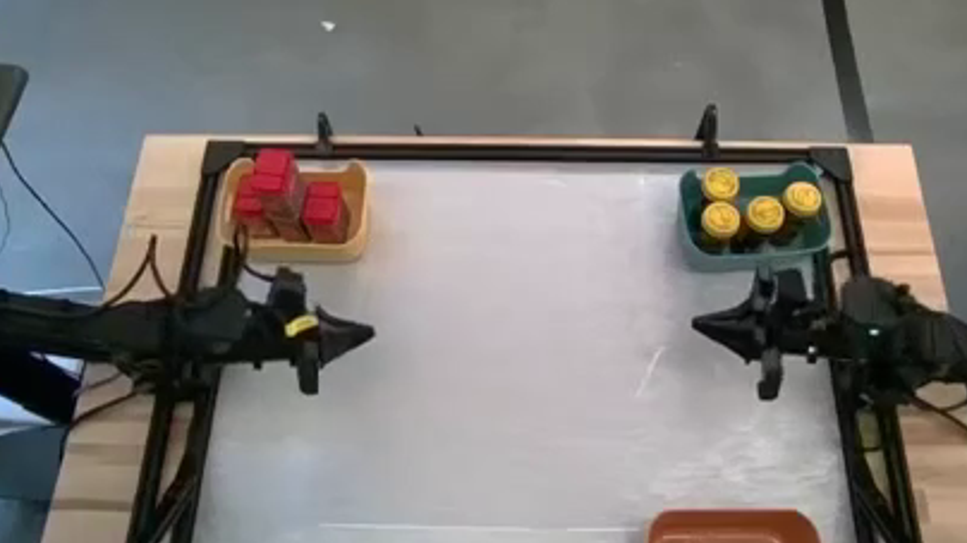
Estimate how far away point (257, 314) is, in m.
0.91
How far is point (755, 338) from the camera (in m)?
0.87
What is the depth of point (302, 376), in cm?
84.9
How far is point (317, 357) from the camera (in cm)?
84.4
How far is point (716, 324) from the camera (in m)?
0.90
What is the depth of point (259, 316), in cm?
90.7
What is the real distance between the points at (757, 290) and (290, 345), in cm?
57.2
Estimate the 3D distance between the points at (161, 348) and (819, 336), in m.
0.74
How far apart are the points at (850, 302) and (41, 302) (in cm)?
86.6
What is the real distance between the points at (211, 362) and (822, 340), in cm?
70.3
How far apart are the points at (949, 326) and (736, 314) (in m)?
0.23
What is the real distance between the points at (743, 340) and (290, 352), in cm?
53.7
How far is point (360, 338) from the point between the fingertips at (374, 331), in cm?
2.1
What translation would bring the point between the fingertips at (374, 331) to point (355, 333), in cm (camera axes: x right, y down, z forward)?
-2.0, 0.1, -1.9
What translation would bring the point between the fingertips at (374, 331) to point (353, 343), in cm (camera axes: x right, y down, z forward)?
-2.4, 1.4, -1.5
